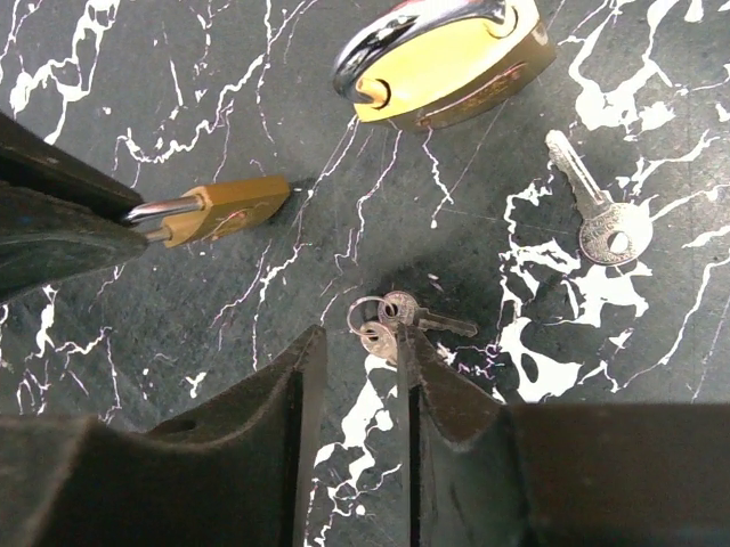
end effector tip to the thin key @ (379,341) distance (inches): 1.2
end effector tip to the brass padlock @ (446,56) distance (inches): 3.2
